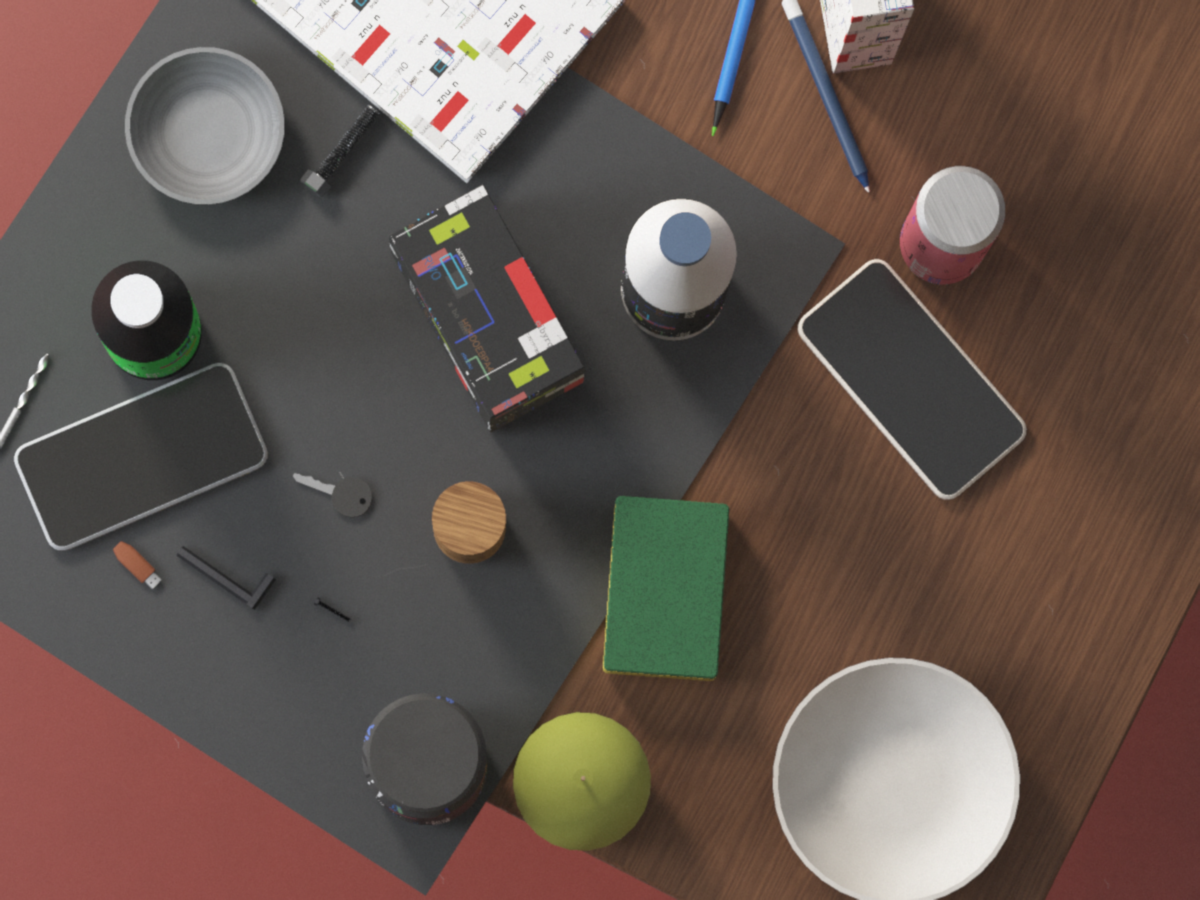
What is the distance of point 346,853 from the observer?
3.754 m

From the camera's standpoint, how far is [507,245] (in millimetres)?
3059

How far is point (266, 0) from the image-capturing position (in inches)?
123.31

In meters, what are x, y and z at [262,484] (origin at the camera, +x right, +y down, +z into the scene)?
(-0.208, 0.021, 3.115)

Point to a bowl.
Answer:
(896,781)

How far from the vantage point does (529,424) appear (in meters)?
3.122

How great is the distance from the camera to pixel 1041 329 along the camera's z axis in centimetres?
313.7

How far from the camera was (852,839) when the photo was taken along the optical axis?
3095mm

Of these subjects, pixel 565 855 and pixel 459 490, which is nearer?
pixel 459 490

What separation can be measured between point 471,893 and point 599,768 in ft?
2.444

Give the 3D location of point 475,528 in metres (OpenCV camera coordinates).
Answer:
(-0.075, 0.047, 3.053)

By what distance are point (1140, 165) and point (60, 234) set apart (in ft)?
2.205

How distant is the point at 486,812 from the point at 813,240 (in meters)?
0.769

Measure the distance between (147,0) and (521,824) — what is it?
683mm

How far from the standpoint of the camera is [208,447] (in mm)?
3109

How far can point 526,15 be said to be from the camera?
313.4 cm

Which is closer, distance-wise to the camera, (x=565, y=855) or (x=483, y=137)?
(x=483, y=137)

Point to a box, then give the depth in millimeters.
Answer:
[486, 308], 3054 millimeters
